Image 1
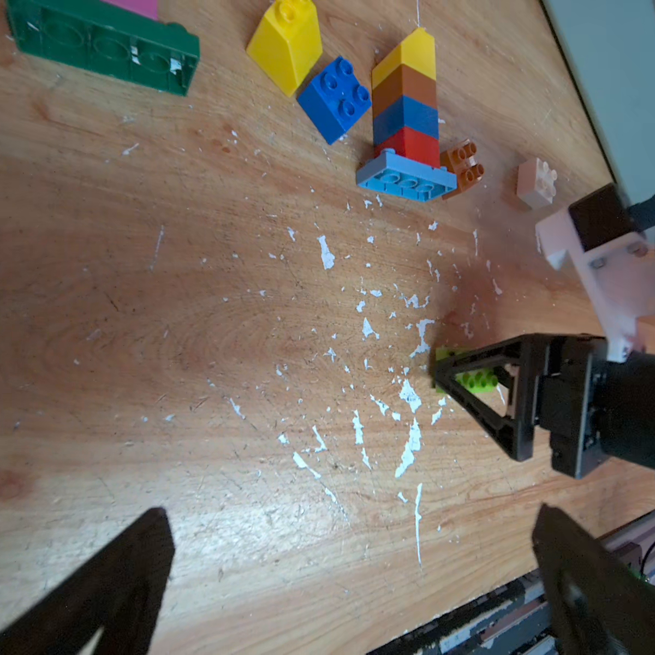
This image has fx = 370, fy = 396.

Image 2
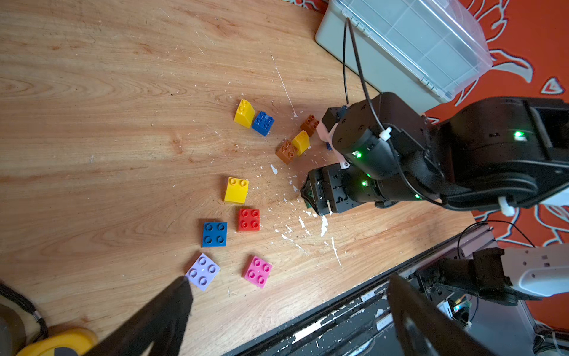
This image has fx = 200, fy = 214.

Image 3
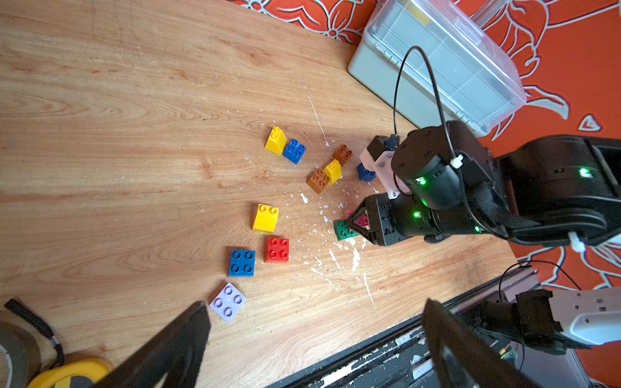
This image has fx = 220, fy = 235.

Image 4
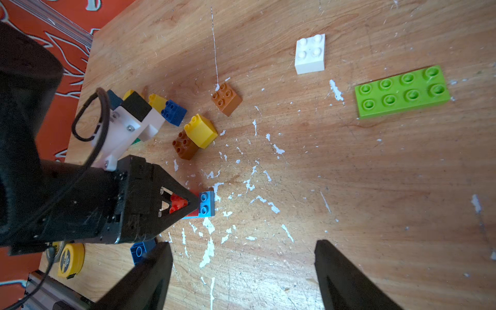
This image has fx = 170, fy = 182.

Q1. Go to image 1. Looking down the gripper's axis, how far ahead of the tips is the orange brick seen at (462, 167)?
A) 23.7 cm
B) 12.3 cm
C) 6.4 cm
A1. A)

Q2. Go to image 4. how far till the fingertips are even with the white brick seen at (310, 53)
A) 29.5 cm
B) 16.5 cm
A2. B)

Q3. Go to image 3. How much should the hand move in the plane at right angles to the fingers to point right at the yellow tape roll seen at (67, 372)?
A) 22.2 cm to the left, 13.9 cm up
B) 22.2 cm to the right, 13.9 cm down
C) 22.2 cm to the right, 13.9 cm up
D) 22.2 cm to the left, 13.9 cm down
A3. D)

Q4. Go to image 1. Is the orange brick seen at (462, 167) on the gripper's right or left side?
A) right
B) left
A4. A)

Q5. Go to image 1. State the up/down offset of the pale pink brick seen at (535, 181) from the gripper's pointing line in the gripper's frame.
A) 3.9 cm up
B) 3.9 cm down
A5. A)

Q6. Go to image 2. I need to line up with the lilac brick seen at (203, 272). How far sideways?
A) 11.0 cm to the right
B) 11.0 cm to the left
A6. B)

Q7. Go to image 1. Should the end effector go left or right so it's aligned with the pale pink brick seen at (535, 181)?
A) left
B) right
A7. B)

